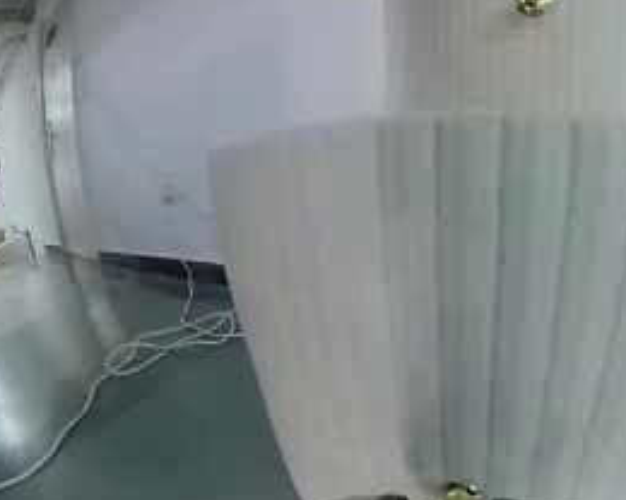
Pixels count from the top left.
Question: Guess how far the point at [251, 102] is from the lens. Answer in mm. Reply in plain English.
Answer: The point at [251, 102] is at a depth of 1308 mm.

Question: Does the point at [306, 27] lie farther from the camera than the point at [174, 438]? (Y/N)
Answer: Y

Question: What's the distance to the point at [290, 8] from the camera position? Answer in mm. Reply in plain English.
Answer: The point at [290, 8] is at a depth of 1116 mm.

